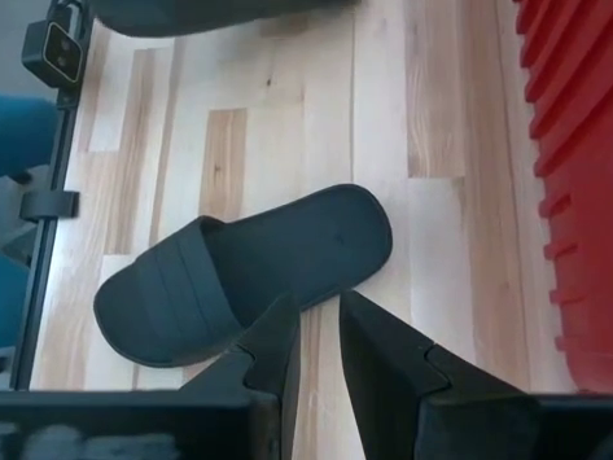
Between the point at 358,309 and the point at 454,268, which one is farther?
the point at 454,268

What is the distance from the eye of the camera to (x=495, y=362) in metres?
0.303

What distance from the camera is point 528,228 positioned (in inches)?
12.71

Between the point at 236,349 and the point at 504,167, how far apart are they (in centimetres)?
32.0

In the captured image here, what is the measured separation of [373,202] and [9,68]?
2043 millimetres

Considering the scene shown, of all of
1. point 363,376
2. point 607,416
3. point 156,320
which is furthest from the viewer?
point 156,320

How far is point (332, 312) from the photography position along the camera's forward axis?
32.7 cm

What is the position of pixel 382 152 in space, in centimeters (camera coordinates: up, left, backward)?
(6.4, -6.3, -35.4)

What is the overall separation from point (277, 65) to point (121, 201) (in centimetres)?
19.2

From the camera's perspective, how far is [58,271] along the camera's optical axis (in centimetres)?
37.0

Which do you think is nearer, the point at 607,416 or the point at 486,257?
the point at 607,416

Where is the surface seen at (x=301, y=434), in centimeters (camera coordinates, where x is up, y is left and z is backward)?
(-15.0, 0.4, -30.7)

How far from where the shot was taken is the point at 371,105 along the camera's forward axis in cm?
36.6

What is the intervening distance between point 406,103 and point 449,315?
0.177m

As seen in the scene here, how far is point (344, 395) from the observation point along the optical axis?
0.310m

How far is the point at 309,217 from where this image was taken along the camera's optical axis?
12.56 inches

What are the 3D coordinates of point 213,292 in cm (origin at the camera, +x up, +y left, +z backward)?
(-4.2, 6.3, -27.9)

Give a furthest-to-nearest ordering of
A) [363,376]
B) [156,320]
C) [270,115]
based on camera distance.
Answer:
[270,115] > [156,320] > [363,376]

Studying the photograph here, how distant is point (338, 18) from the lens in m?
0.393

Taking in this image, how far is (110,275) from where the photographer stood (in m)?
0.362

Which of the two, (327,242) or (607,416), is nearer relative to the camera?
(607,416)

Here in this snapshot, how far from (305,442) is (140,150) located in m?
0.289

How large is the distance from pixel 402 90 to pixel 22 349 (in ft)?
1.322
